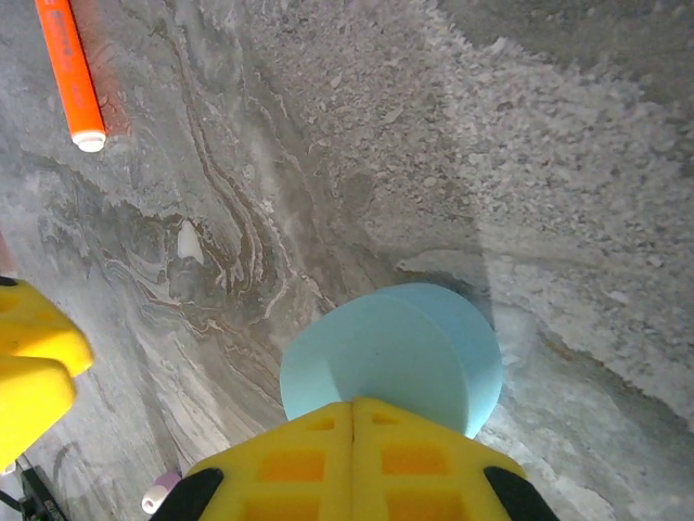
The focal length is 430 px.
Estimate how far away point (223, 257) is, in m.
0.170
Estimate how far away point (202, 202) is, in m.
0.174
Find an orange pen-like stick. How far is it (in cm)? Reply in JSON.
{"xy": [68, 71], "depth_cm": 22.0}
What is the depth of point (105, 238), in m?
0.245
